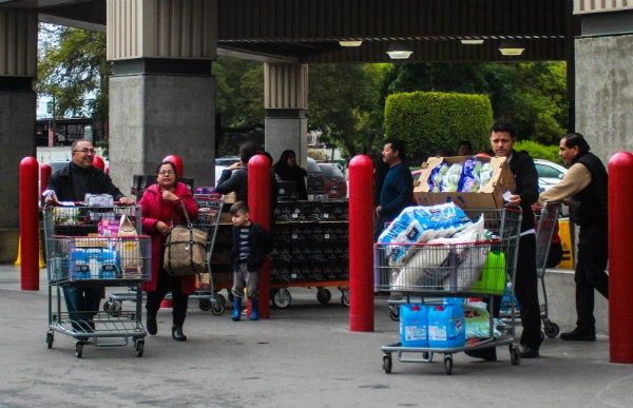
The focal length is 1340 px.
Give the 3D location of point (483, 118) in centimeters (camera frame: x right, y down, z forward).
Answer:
(558, -285, 4475)

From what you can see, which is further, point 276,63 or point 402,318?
point 276,63

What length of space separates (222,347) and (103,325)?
1.88m

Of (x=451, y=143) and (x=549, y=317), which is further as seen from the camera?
(x=451, y=143)

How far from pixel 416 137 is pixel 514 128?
3294cm

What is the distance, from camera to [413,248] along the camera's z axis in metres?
10.1

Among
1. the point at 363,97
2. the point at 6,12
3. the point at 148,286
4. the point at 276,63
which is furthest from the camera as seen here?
the point at 363,97

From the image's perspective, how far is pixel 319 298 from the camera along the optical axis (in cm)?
1648

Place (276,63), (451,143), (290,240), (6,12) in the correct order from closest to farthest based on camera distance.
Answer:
1. (290,240)
2. (6,12)
3. (276,63)
4. (451,143)

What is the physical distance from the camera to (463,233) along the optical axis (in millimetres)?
10086

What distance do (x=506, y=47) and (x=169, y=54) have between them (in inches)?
452

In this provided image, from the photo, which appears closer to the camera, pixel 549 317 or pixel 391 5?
pixel 549 317

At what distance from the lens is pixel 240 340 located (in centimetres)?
1270

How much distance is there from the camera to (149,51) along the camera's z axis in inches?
689

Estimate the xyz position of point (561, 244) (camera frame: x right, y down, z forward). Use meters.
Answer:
(2.54, 0.42, 13.88)

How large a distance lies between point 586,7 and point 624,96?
950 millimetres

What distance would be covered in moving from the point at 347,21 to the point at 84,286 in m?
14.1

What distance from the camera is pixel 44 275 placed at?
1975 centimetres

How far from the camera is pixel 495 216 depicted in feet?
34.7

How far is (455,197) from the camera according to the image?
10.6m

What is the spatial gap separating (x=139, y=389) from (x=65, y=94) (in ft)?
133

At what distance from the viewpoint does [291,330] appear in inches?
532

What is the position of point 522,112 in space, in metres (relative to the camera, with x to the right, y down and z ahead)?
(8.76, -3.90, 56.94)
